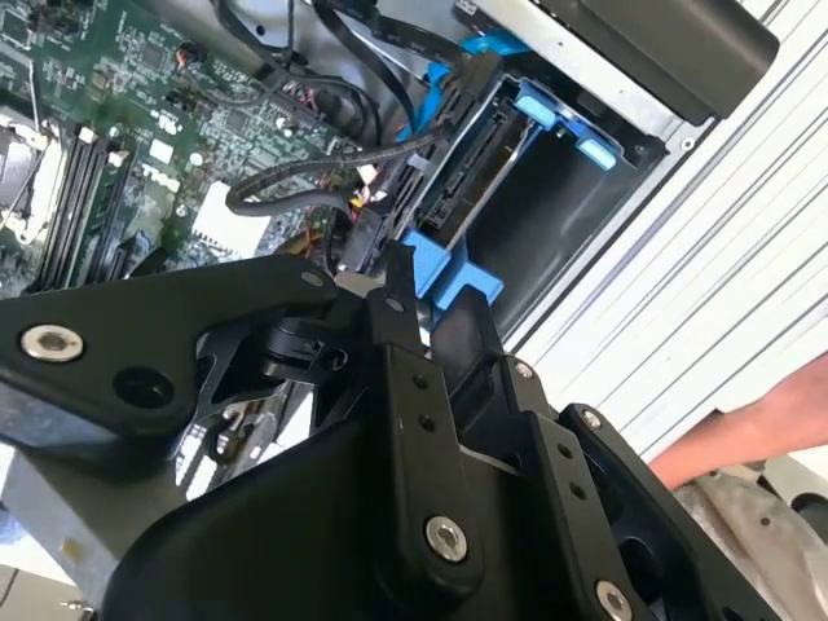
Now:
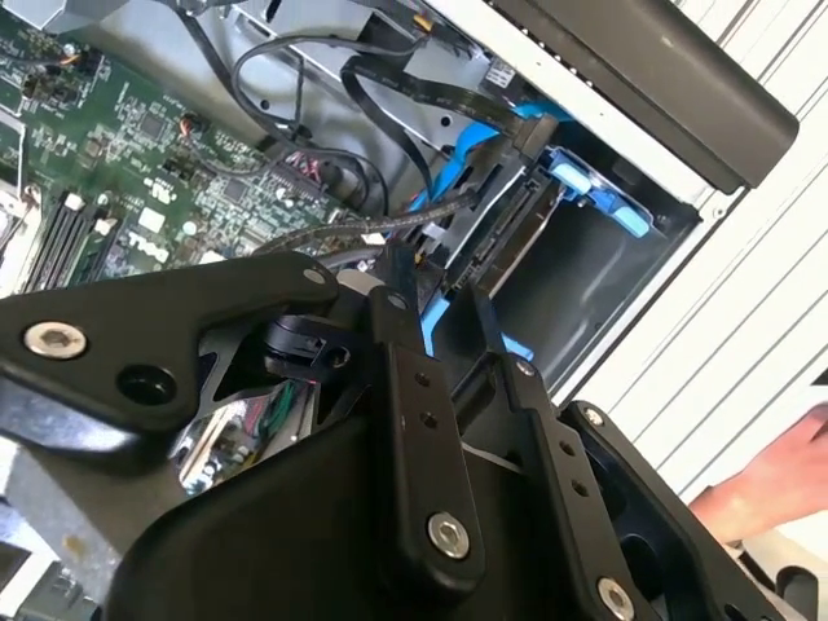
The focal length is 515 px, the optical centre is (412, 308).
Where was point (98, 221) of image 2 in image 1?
[111, 154]
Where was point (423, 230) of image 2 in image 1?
[408, 162]
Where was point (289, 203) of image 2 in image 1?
[288, 133]
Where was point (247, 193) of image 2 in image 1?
[248, 123]
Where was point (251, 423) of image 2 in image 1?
hidden
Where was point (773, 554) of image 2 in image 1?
[790, 478]
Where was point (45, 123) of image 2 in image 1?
[53, 56]
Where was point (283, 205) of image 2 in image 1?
[283, 134]
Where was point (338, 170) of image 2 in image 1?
[336, 97]
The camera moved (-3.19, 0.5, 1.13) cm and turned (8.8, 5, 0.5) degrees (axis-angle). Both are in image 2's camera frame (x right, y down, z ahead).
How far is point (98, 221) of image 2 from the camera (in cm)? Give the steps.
Same point in image 1: (111, 154)
Lens distortion: small
Corrected for the turn = (111, 154) rotated by (-8.8, -5, -0.5) degrees = (58, 234)
Shift in x = 58 - 98 = -40 px
Pixels from centre = 58 - 412 = -354 px
Depth = (focal length * move right - pixels from centre * move ahead) / shift = (515 * (-3.19) - (-354) * 1.13) / (-40) = (-1642.85 - (-400.02)) / (-40) = -1242.83 / (-40) = 31.1 cm
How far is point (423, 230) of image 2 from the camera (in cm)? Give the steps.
Same point in image 1: (408, 162)
Lens distortion: small
Corrected for the turn = (408, 162) rotated by (-8.8, -5, -0.5) degrees = (363, 244)
Shift in x = 363 - 423 = -60 px
Pixels from centre = 363 - 412 = -49 px
Depth = (focal length * move right - pixels from centre * move ahead) / shift = (515 * (-3.19) - (-49) * 1.13) / (-60) = (-1642.85 - (-55.37)) / (-60) = -1587.48 / (-60) = 26.5 cm
